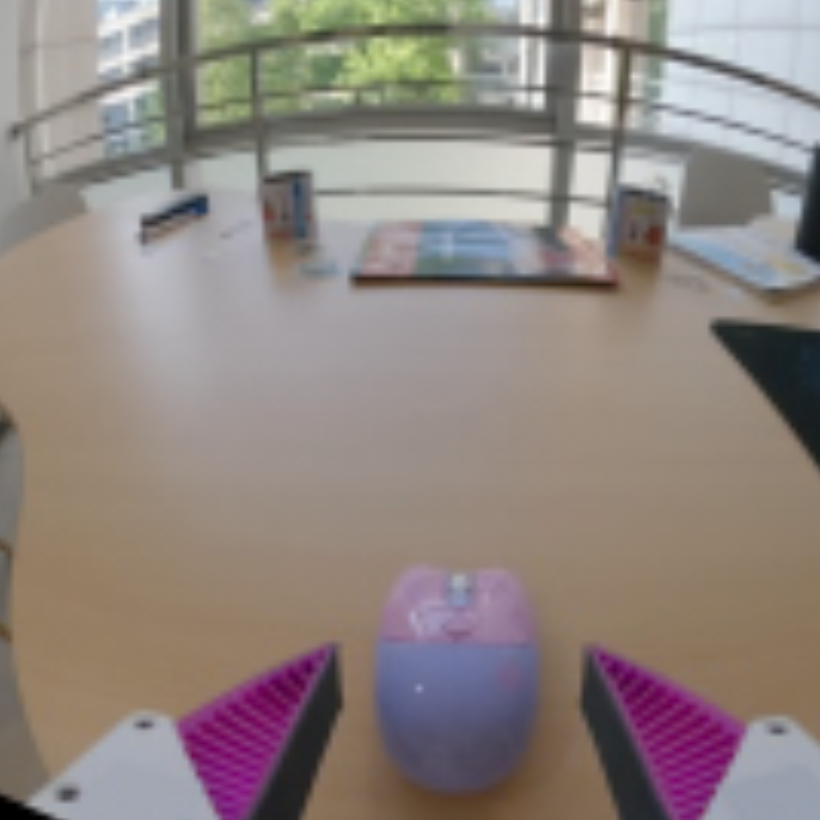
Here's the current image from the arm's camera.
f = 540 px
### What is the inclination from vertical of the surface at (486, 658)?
86°

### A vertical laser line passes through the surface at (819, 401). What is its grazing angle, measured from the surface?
89°

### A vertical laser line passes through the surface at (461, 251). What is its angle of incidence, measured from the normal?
0°

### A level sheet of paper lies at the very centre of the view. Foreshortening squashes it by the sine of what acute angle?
37°

